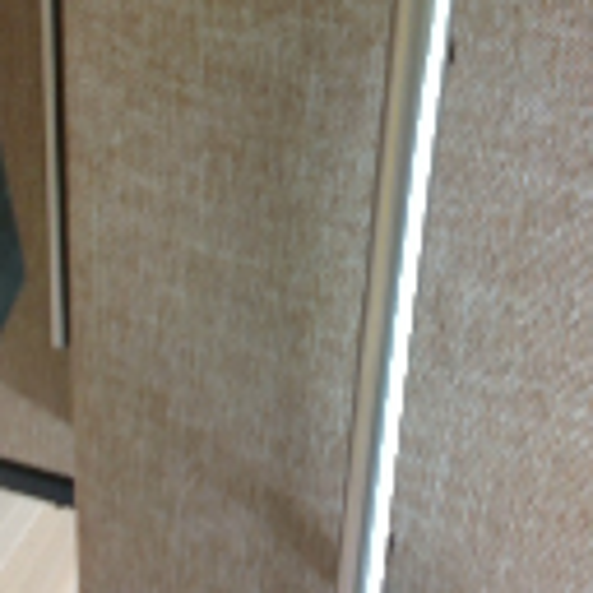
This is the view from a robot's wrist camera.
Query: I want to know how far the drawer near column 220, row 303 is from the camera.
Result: 17.9 centimeters or so.
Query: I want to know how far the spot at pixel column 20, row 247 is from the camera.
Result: 38.3 centimeters or so.
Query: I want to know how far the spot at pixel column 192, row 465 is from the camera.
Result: 18.9 centimeters or so.
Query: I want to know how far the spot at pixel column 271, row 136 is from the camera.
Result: 16.8 centimeters or so.
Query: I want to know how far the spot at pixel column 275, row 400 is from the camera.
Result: 17.9 centimeters or so.
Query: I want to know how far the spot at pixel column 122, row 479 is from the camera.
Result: 19.5 centimeters or so.
